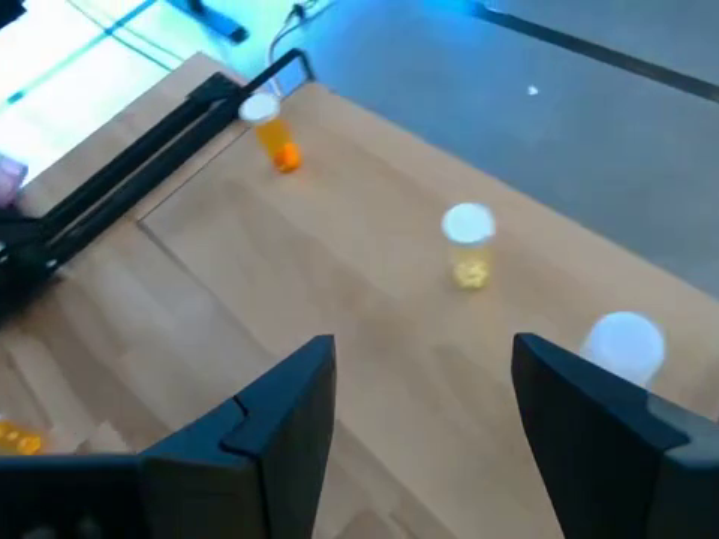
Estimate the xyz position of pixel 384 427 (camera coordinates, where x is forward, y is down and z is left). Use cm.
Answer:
(28.1, 9.2, -1.5)

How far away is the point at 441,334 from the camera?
0.30m

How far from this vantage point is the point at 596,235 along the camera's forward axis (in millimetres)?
306

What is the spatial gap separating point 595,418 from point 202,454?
2.16 inches

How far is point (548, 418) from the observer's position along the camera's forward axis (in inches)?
3.35

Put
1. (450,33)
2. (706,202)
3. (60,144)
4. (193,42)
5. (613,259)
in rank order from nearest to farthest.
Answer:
(613,259) → (706,202) → (450,33) → (60,144) → (193,42)

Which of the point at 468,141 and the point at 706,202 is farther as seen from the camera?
the point at 468,141

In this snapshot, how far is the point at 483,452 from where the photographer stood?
0.855 feet

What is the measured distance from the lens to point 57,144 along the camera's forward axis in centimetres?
225.0

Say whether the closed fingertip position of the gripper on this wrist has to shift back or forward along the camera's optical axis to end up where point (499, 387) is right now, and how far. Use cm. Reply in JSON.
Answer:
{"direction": "forward", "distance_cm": 16.8}

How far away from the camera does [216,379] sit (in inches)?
19.36

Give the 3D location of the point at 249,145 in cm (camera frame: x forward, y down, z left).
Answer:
(42.7, -10.7, 9.5)

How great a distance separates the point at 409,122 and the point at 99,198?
52.84 inches

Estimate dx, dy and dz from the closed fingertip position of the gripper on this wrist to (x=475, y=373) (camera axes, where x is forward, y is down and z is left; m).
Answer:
(0.175, 0.043, -0.052)

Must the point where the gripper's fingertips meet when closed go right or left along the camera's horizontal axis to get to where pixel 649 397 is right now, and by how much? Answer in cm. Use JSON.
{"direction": "right", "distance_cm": 2.7}

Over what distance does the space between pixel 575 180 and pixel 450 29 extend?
0.94 metres

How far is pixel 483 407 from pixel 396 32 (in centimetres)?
211.9

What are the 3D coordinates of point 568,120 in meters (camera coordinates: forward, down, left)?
(1.619, -0.510, -0.717)

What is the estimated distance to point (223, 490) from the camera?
50 millimetres

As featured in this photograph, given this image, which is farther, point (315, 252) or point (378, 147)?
point (378, 147)

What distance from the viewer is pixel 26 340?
1.891 feet

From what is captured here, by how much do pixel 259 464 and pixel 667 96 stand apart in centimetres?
193.3

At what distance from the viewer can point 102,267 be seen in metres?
0.60

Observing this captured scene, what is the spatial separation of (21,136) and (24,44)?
0.82 metres

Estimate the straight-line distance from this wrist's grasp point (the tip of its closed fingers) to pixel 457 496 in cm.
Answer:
18.0

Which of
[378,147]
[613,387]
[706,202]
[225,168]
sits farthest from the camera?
[706,202]

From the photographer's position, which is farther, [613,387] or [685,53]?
[685,53]
